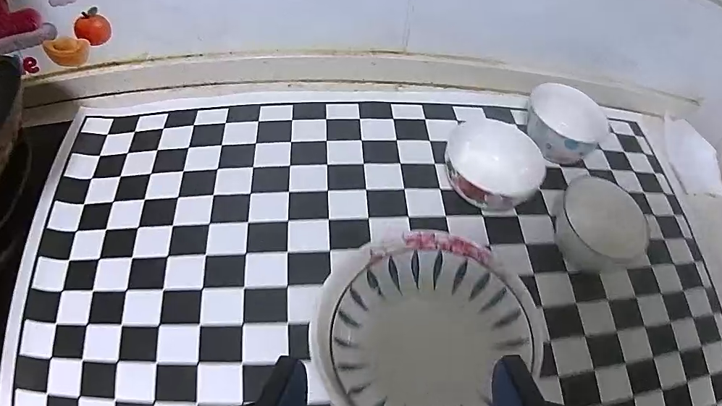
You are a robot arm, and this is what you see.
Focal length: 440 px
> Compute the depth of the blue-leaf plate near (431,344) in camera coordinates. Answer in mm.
Close to 402 mm.
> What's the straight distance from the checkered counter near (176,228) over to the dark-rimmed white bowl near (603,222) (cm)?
47.6 cm or so.
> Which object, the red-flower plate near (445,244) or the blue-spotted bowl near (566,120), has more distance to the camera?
The blue-spotted bowl.
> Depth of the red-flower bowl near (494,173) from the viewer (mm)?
About 477 mm from the camera.
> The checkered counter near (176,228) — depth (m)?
Looks like 0.448 m.
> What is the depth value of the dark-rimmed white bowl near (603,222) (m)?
Close to 0.460 m.
